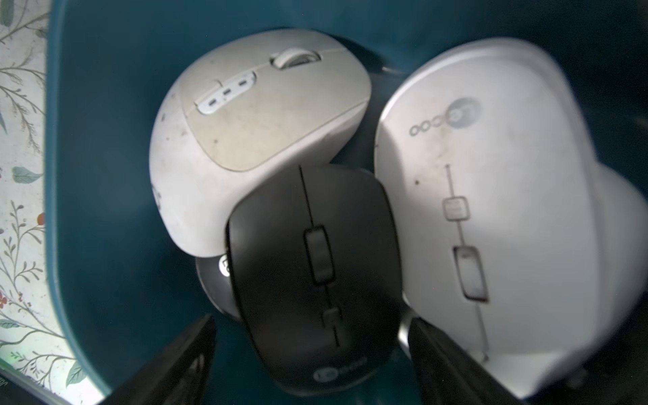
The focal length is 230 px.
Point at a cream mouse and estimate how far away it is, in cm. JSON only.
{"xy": [252, 133], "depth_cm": 7.6}
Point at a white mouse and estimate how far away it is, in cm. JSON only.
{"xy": [490, 210], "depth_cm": 6.8}
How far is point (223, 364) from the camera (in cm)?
10.6
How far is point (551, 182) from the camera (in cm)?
6.2
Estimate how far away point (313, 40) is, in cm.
8.7
